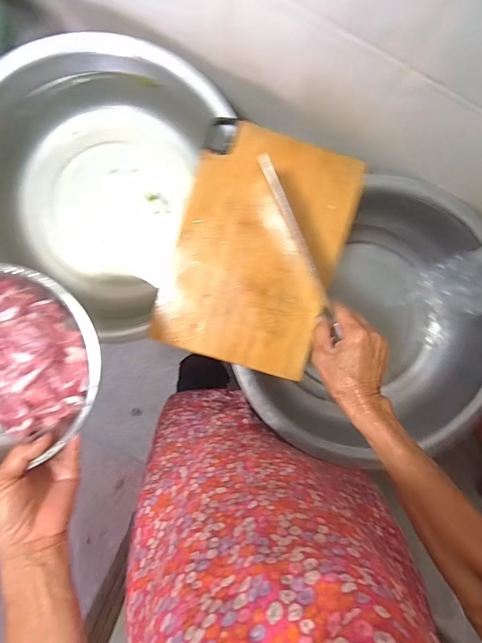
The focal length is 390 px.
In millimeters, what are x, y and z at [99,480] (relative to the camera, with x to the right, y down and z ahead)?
(-428, 481, 1250)

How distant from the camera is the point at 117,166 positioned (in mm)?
630

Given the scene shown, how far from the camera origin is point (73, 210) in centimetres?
64.1

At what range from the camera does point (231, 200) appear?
54.1 centimetres

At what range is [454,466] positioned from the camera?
1.235 m

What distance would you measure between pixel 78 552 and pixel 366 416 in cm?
118.4

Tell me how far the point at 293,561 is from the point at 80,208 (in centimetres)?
59.0

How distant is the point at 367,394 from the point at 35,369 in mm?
342

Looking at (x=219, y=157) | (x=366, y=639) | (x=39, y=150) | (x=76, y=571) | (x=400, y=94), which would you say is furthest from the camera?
(x=76, y=571)

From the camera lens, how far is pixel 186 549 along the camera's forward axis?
32.7 centimetres

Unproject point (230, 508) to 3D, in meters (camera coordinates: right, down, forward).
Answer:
(-0.008, 0.163, 0.354)

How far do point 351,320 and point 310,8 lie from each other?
0.314 metres

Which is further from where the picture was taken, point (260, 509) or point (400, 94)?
point (400, 94)

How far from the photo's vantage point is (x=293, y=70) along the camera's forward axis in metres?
0.467

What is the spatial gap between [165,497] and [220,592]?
215mm

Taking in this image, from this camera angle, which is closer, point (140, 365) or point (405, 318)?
point (405, 318)

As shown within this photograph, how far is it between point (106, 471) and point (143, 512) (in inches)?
34.74

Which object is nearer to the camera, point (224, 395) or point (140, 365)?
point (224, 395)

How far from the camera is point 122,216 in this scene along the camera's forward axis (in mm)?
657

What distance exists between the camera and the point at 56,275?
2.159 feet

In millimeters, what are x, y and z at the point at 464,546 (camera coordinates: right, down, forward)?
(194, 194, 340)

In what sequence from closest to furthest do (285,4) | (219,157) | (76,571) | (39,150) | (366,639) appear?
(366,639)
(285,4)
(219,157)
(39,150)
(76,571)

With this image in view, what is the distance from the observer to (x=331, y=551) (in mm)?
268
